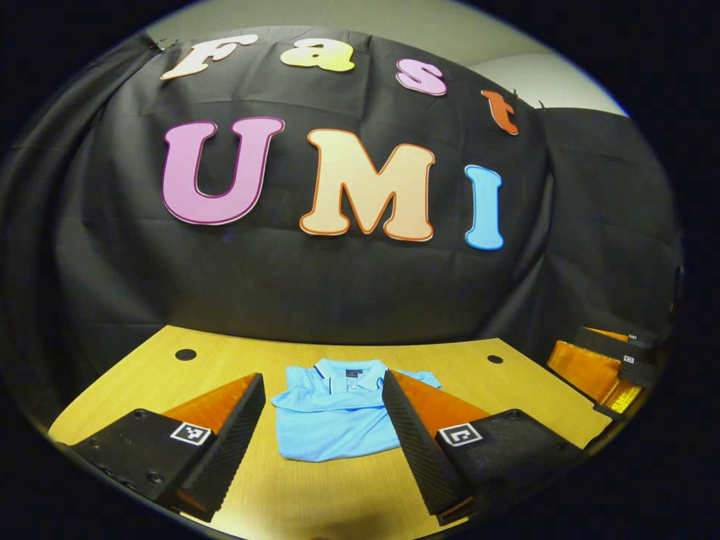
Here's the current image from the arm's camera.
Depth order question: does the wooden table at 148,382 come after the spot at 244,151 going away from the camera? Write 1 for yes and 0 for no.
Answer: 0
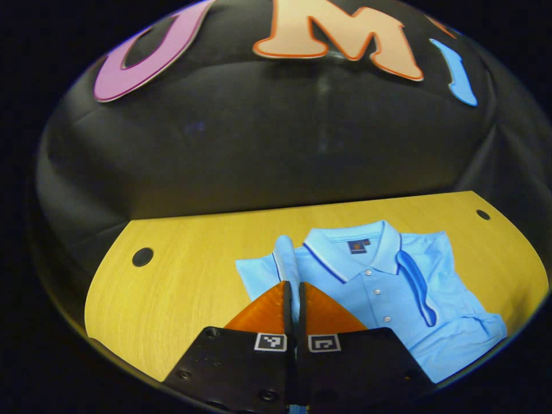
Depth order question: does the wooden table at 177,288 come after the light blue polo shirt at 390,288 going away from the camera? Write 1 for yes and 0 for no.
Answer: 1
